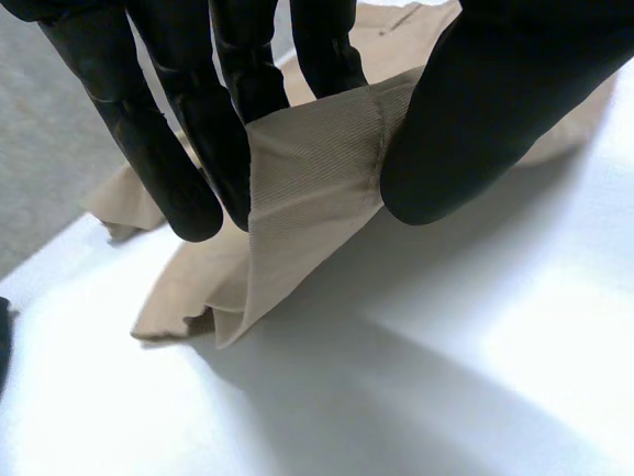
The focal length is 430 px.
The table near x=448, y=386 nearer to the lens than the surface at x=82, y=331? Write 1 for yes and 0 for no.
1
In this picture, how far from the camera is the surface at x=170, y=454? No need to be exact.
The depth is 0.22 metres.
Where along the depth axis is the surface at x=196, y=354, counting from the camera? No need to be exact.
Maybe 0.27 metres.
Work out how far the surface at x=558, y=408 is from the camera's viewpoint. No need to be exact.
About 0.17 metres from the camera.
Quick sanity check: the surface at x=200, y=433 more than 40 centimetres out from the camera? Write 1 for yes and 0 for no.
0
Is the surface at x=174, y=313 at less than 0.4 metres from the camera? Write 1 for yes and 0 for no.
1
